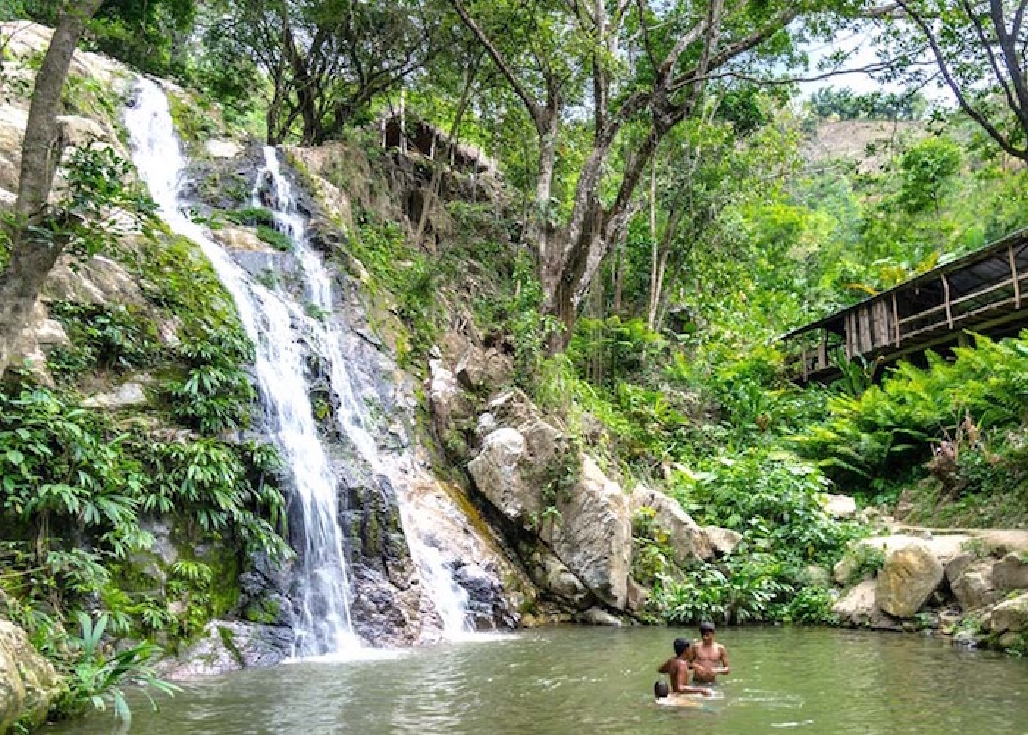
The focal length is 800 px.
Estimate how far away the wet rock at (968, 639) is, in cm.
928.1
